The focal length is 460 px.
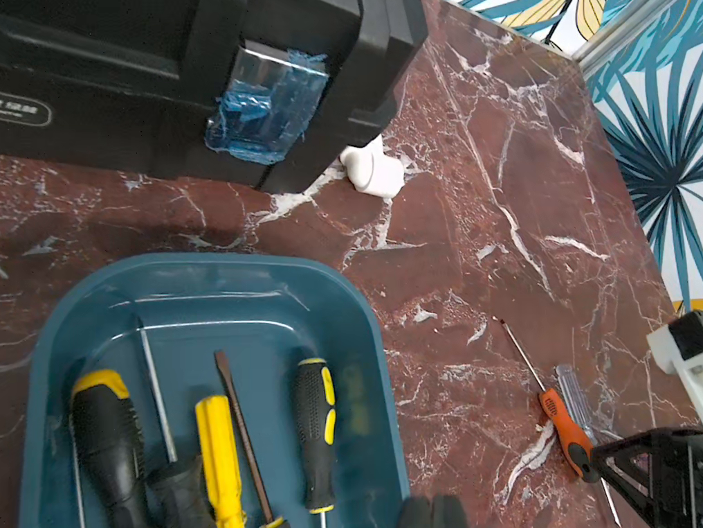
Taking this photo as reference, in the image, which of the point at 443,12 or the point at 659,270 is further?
the point at 659,270

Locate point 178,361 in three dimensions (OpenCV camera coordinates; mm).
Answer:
(-97, 53, 293)

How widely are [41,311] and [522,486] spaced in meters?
0.354

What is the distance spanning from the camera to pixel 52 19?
208 millimetres

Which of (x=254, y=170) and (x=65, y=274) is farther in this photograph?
(x=254, y=170)

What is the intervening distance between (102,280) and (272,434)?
131mm

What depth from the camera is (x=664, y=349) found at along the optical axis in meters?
0.327

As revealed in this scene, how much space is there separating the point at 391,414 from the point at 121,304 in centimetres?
15.3

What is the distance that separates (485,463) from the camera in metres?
0.367

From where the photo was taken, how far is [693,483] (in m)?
0.276

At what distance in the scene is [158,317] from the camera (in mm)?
290

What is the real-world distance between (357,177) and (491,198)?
0.183 m

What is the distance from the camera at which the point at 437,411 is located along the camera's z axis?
365 millimetres

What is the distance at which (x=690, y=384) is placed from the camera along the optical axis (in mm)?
305

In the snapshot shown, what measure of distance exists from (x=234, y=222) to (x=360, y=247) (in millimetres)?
100

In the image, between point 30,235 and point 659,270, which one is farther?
point 659,270

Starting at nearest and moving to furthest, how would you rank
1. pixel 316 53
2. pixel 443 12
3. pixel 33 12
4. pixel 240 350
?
1. pixel 33 12
2. pixel 316 53
3. pixel 240 350
4. pixel 443 12

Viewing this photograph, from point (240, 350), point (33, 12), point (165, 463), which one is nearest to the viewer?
point (33, 12)

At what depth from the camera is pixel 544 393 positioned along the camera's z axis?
41.3cm

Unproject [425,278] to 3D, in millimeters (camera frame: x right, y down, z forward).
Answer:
(69, 12, 409)

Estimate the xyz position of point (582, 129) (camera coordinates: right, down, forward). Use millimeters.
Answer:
(356, -193, 661)

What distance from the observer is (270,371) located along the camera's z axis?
31.5 centimetres

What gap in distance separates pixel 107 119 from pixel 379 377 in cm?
19.6
